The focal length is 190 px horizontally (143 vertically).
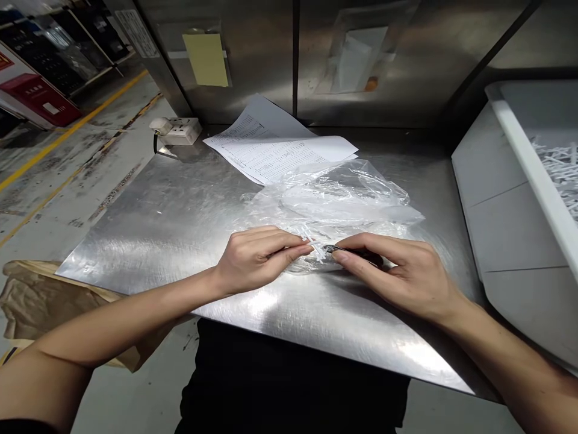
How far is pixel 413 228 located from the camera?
1.069 feet

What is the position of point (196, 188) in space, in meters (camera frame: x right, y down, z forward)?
(-0.194, -0.079, 0.363)

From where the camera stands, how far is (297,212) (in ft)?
1.085

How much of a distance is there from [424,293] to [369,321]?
0.108m

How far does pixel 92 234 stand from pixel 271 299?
1.220 ft

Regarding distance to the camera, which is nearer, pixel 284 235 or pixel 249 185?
pixel 284 235

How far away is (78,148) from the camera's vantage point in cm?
151.7

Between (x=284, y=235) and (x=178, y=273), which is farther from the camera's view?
(x=178, y=273)

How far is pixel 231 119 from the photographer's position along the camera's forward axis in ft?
1.516

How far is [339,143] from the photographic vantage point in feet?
1.329

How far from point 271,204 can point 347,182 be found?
144 mm

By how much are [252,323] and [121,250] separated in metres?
0.275

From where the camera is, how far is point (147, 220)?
12.79 inches

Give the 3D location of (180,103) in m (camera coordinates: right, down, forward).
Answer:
(-0.256, -0.355, 0.395)

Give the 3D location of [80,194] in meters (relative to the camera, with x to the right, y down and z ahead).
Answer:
(-1.803, -0.256, 1.323)

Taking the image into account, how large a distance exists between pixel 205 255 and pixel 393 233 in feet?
0.965

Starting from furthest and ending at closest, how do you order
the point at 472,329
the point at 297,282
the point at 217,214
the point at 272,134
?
1. the point at 272,134
2. the point at 217,214
3. the point at 297,282
4. the point at 472,329

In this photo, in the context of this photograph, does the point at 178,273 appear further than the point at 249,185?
No

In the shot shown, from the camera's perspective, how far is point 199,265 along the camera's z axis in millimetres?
283

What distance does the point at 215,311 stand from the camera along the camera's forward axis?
0.824 ft

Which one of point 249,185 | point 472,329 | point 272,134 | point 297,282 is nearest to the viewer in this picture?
point 472,329

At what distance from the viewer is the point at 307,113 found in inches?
16.62

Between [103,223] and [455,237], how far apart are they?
0.611m
